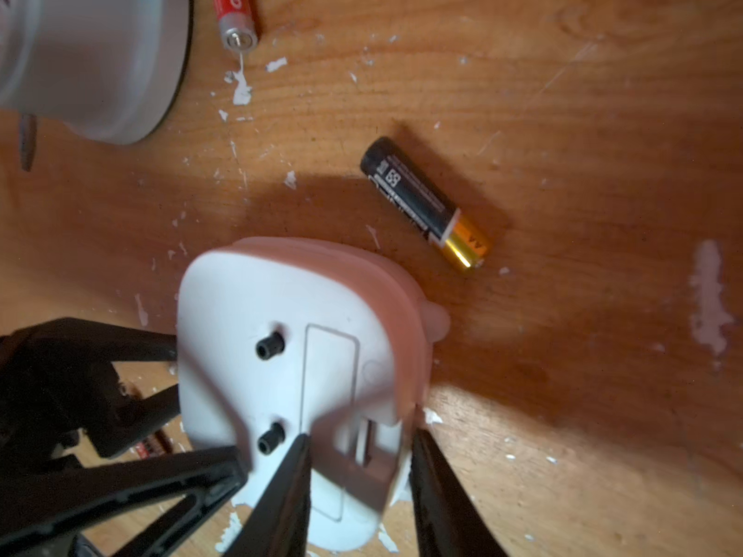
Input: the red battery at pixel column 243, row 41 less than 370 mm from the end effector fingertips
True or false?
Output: true
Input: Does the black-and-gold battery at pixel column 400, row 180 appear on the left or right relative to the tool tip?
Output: right
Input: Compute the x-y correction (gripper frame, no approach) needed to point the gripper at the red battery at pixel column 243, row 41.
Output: left 50 mm and up 109 mm
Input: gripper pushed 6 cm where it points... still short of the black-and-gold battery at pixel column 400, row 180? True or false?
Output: false
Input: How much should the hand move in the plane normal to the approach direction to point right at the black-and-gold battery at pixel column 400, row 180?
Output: right 10 mm and up 68 mm
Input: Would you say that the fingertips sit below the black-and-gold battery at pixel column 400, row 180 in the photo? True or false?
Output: true
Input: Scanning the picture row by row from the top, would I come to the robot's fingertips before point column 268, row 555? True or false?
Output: true
